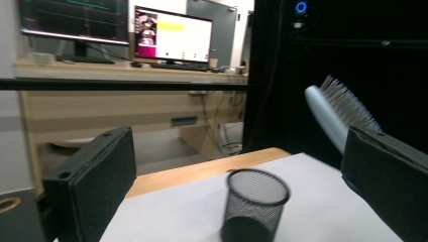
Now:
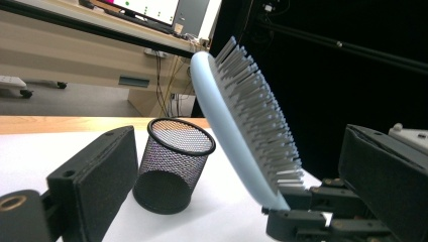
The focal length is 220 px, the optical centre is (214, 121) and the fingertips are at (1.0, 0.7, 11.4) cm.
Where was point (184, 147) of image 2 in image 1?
[261, 198]
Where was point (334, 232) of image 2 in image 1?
out of view
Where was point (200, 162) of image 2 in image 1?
[277, 212]
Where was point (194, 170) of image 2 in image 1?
[272, 219]
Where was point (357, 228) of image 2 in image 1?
out of view
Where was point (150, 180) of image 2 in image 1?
[235, 227]
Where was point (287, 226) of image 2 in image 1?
out of view
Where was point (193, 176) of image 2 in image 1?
[272, 224]
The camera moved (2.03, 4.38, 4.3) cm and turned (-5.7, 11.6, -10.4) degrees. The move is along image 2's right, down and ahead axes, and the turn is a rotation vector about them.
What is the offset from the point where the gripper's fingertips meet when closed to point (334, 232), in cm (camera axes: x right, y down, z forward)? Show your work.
In image 1: out of view, so can't triangulate
Depth ≈ 15.0 cm
Right of the camera ≈ 8.3 cm
Down from the camera ≈ 7.7 cm
Offset = (right, down, depth) − fingertips = (8.3, 7.7, 15.0) − (1.0, 0.7, 11.4) = (7.3, 7.0, 3.6) cm
Between the fingers? no
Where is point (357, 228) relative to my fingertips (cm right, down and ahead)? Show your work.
In image 1: out of view, so can't triangulate
Depth ≈ 14.9 cm
Right of the camera ≈ 9.8 cm
Down from the camera ≈ 7.4 cm
Offset = (right, down, depth) − fingertips = (9.8, 7.4, 14.9) − (1.0, 0.7, 11.4) = (8.8, 6.7, 3.5) cm
Between the fingers? no
